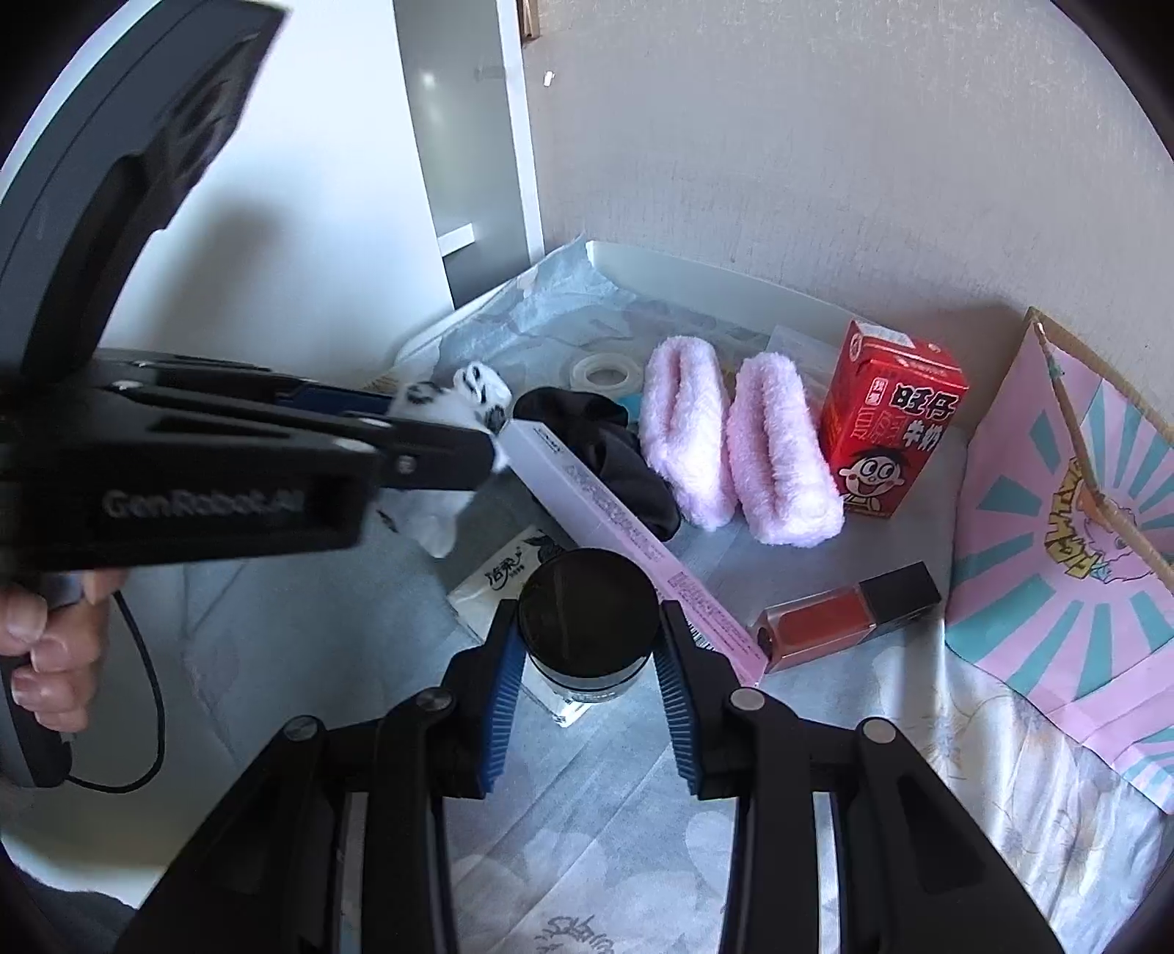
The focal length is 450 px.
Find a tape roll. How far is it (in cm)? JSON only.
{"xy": [606, 375], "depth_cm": 26.6}
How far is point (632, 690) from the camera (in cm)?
15.6
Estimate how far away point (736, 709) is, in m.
0.072
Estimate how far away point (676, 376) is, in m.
0.199
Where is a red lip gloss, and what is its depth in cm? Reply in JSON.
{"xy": [844, 617], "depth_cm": 14.4}
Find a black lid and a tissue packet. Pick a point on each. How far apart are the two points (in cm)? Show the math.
Black lid: at (588, 617), depth ~ 10.8 cm
Tissue packet: at (507, 580), depth ~ 17.3 cm
Offset across the image ~ 3.2 cm
Depth offset = 17.3 - 10.8 = 6.5 cm
Distance = sqrt(offset across the image**2 + depth offset**2) = sqrt(3.2**2 + 6.5**2) = 7.2 cm
